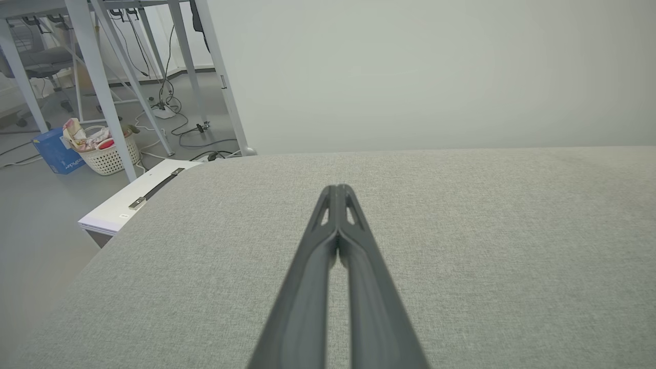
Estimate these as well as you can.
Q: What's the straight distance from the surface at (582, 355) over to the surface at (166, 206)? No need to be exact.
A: 50 centimeters.
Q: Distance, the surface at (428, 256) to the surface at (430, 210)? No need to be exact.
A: 7 centimeters.
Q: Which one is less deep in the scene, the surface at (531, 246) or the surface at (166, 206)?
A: The surface at (531, 246).
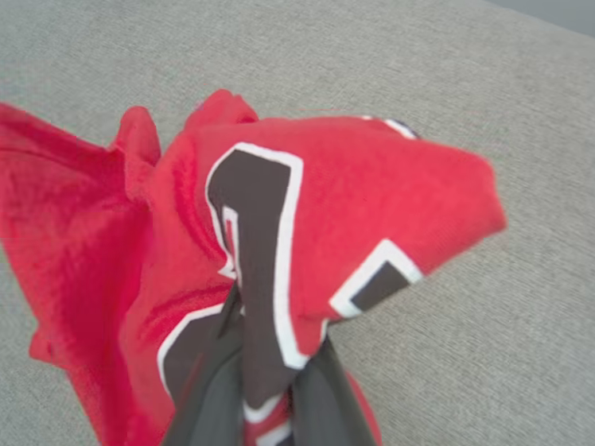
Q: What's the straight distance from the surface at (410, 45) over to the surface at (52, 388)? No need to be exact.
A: 33 centimeters.
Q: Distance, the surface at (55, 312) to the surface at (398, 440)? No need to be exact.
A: 17 centimeters.
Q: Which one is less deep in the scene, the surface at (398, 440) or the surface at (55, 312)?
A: The surface at (55, 312).
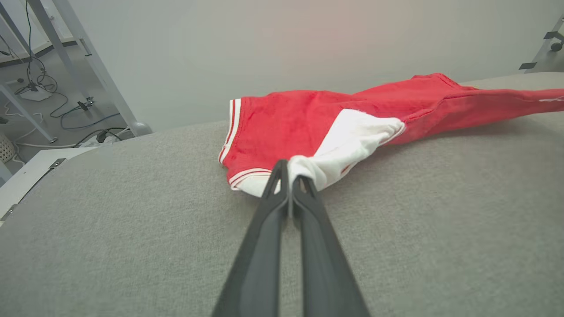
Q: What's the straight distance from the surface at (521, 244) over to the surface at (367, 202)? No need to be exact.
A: 12 centimeters.
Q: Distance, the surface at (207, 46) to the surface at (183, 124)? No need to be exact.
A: 22 centimeters.
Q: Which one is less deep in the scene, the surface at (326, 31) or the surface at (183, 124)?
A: The surface at (326, 31).
